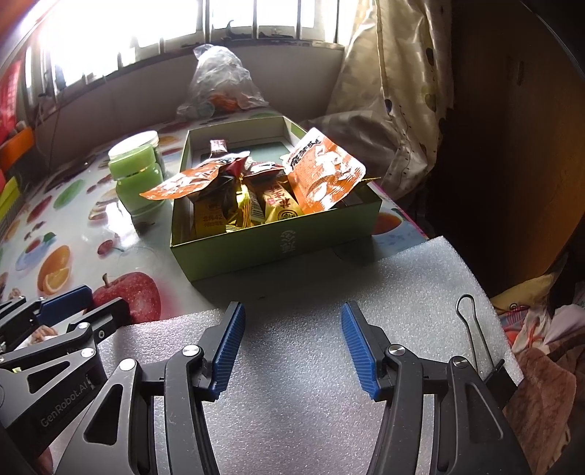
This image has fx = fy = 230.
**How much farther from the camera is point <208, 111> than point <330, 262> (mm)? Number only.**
297

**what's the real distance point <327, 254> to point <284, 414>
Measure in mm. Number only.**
112

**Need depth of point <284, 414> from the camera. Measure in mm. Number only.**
91

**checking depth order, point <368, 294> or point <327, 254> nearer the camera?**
point <368, 294>

